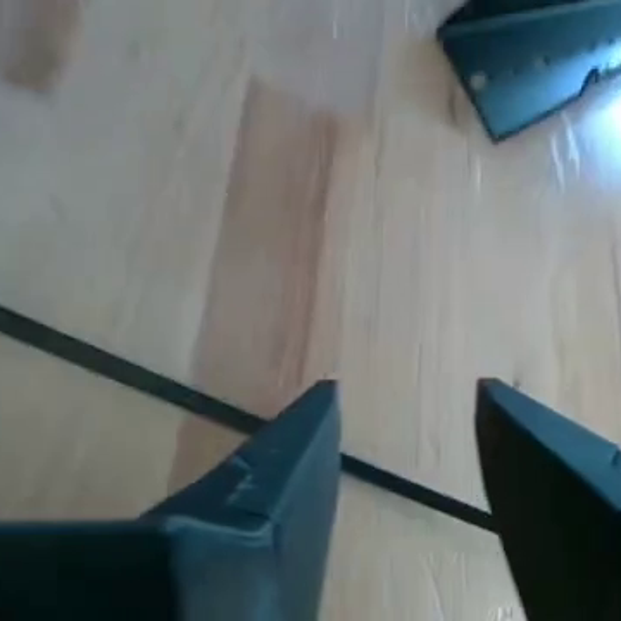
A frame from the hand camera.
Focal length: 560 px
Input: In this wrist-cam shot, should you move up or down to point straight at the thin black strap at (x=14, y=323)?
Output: up
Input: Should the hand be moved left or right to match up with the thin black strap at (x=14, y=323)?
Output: left
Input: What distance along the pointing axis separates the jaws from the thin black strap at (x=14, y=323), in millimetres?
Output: 9
